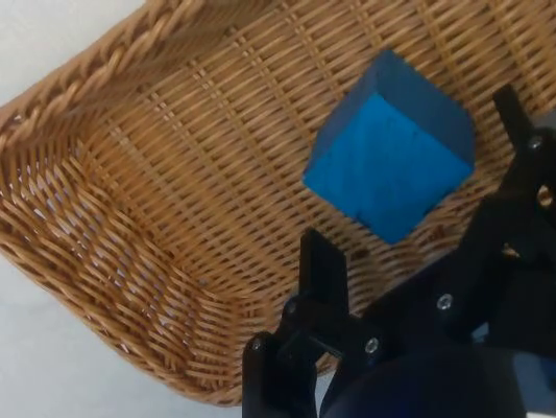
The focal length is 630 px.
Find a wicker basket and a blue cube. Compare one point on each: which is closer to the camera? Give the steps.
Wicker basket: at (126, 210), depth ≈ 33.9 cm
Blue cube: at (391, 159), depth ≈ 24.1 cm
Comparison: 24.1 < 33.9
Closer to the camera: blue cube
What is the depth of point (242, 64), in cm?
28.4
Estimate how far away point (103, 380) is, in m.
0.456
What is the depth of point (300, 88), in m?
0.286
